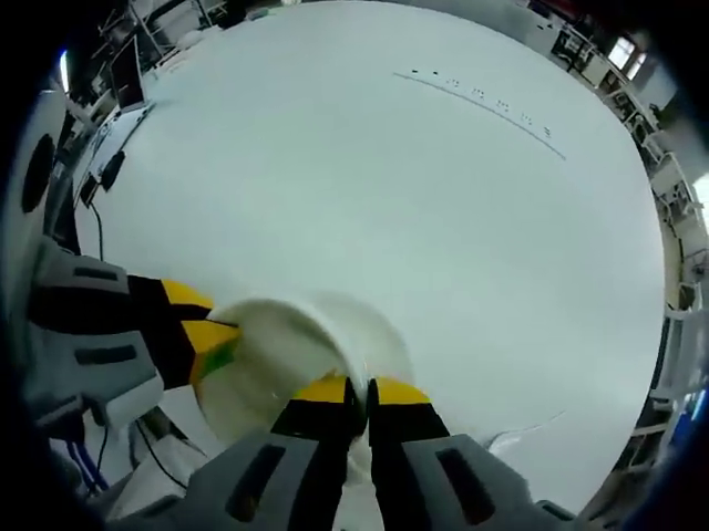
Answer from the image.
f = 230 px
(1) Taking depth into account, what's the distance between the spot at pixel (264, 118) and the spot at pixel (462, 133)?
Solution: 26.5 centimetres.
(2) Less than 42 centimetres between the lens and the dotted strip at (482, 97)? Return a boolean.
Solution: True
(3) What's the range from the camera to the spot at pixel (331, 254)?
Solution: 21.1 centimetres.
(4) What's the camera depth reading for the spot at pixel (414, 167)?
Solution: 22.7 centimetres.
